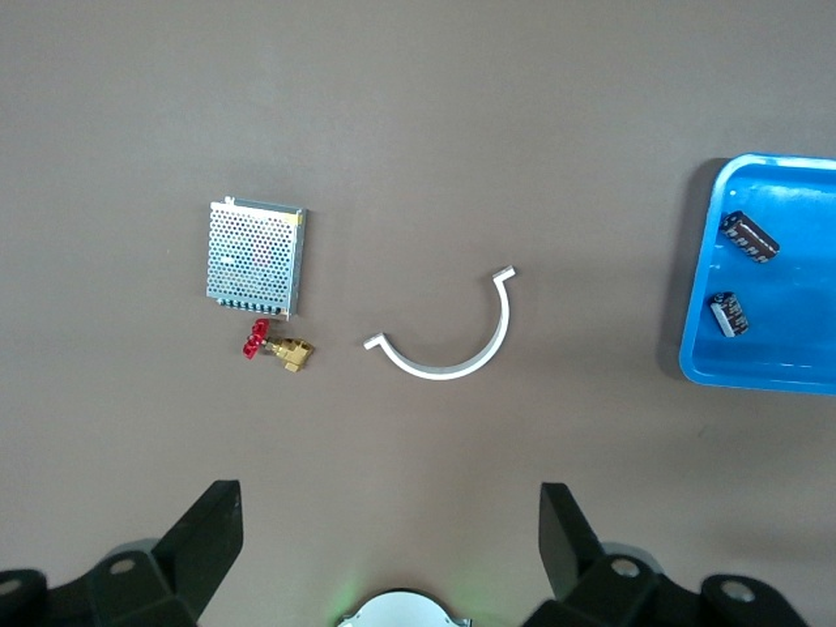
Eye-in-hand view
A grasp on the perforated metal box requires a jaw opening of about 10.4 centimeters.
